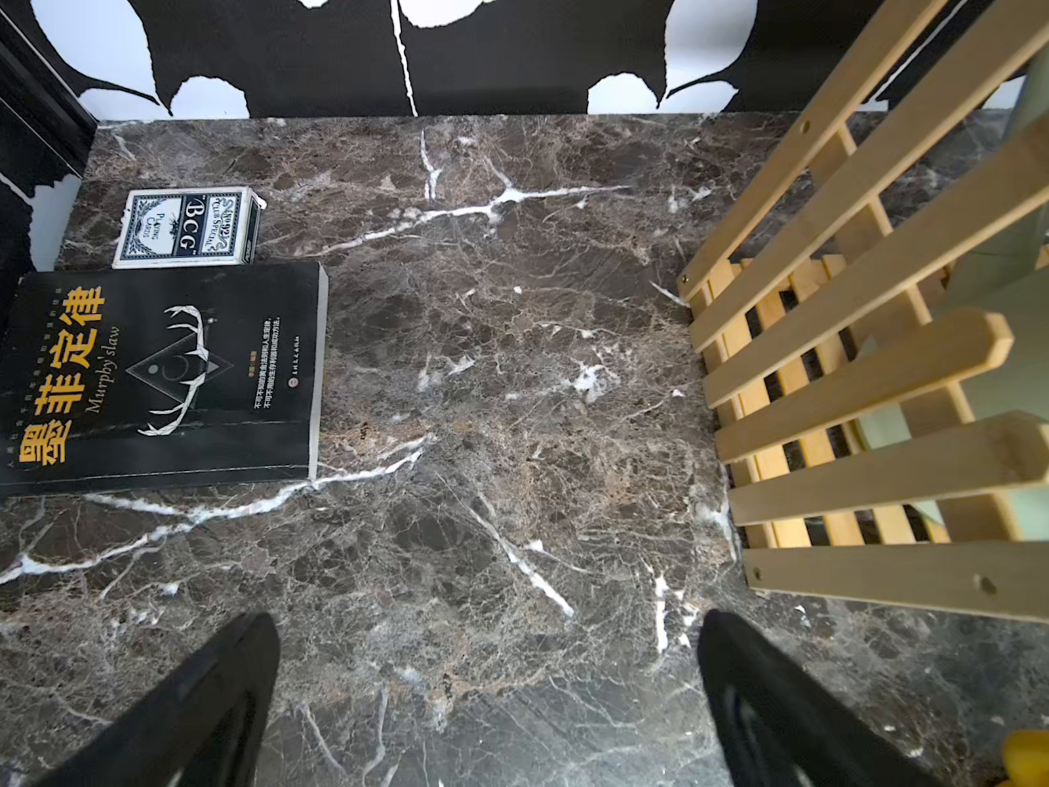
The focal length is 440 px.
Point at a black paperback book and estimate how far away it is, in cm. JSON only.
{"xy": [157, 381], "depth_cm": 29.0}
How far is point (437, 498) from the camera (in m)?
0.28
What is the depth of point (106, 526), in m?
0.27
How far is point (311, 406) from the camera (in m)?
0.29
